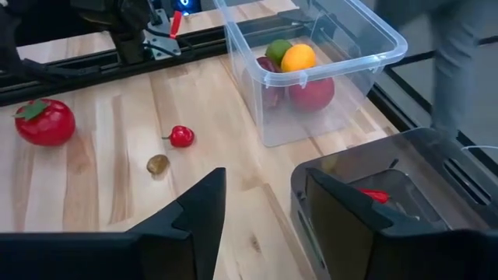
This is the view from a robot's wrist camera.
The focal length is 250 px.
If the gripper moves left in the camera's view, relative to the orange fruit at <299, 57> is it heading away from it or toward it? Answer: Away from it.
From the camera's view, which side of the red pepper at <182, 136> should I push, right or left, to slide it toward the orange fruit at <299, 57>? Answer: Left.
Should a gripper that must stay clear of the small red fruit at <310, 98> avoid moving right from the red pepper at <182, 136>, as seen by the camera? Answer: Yes.
